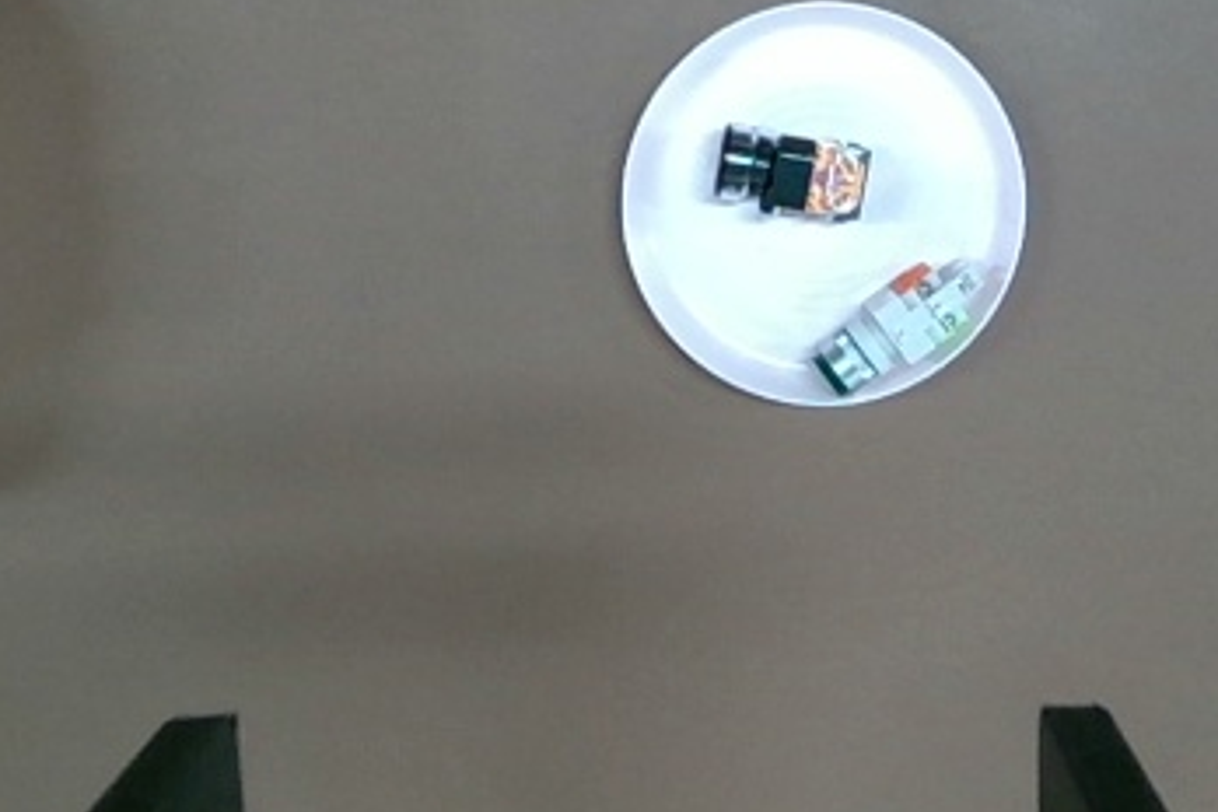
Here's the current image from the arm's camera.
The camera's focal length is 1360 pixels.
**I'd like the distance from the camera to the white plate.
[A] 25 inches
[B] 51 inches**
[A]

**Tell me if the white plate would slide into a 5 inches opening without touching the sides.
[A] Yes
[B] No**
[B]

